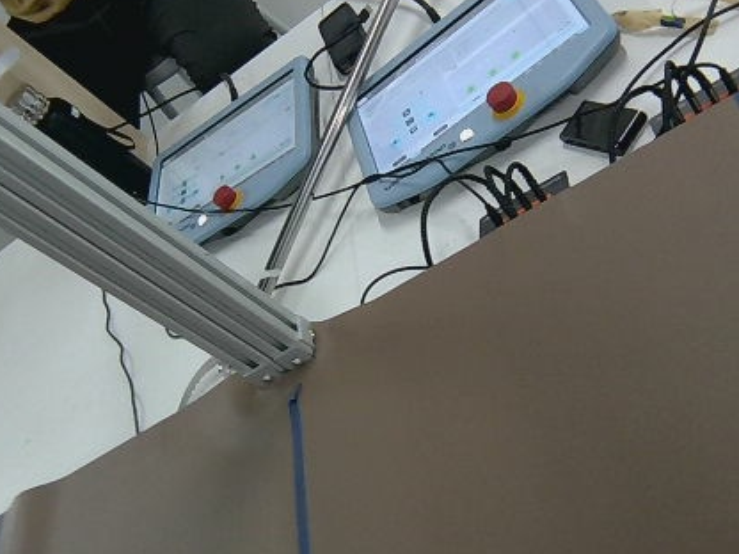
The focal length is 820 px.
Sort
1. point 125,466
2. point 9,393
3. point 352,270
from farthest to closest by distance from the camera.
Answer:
point 9,393 > point 352,270 > point 125,466

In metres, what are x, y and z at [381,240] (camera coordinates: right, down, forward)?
(0.012, -0.038, 0.872)

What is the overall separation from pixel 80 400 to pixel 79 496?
32.0 cm

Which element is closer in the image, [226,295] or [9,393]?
[226,295]

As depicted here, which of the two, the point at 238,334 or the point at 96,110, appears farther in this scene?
the point at 96,110

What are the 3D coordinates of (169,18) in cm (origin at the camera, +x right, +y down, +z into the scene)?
(-33.7, -43.7, 142.6)

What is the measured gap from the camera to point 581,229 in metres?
0.575

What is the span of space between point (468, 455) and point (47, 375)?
2.701ft

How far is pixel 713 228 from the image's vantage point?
0.510 metres

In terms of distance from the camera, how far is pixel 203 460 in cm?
70.1

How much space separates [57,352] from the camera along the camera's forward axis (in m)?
1.190

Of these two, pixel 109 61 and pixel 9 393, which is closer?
pixel 9 393

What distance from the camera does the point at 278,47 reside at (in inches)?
49.23

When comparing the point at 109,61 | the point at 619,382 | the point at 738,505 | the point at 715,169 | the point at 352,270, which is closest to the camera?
the point at 738,505

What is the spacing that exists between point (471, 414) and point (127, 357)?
2.111ft

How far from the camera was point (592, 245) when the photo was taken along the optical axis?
0.562 m

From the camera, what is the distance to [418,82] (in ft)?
3.036

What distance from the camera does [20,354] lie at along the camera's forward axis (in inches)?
49.65

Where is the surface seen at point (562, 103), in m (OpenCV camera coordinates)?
(0.187, -0.168, 0.799)

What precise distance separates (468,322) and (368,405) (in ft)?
0.323

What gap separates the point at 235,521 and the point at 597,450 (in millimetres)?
302

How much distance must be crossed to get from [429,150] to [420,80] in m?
0.114

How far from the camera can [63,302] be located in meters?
1.260
